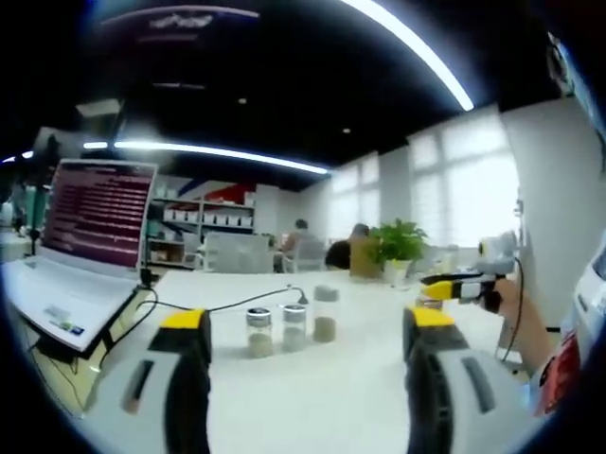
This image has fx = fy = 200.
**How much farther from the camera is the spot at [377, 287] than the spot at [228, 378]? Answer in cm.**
72.8 cm

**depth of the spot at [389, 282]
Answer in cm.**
101.3 cm

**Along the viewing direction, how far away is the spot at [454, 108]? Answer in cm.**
191.7 cm

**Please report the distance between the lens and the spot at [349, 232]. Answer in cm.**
395.5 cm

